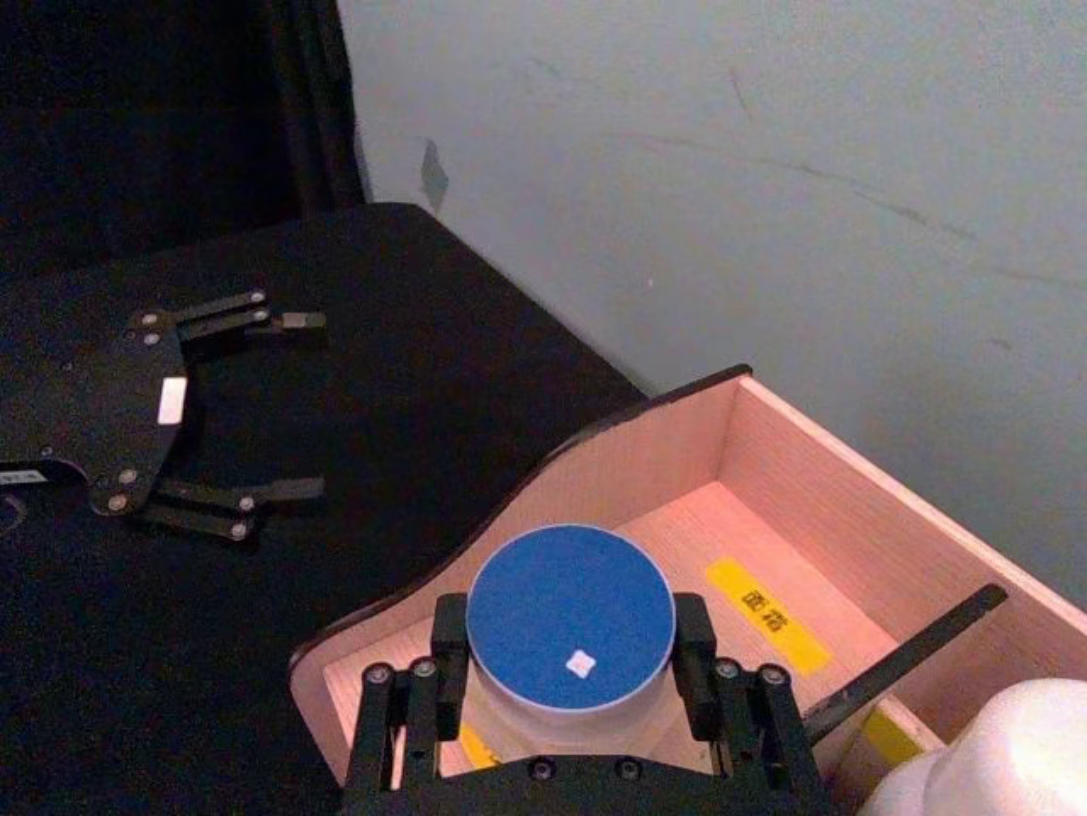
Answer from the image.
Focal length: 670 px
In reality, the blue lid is 4.6 cm wide.
